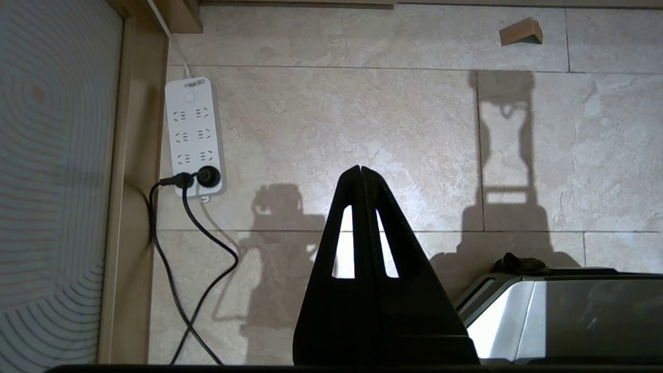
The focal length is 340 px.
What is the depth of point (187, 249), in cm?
64.0
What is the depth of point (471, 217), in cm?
66.1
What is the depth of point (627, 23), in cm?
71.0
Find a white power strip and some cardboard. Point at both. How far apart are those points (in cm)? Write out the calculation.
White power strip: pixel (192, 108), depth ≈ 63.5 cm
Cardboard: pixel (523, 31), depth ≈ 66.9 cm
Gap in the image plane ≈ 66.9 cm
Depth gap = 66.9 − 63.5 = 3.4 cm
Straight-line distance = √(gap in the image plane² + depth gap²) = √(66.9² + 3.4²) = 67.0 cm
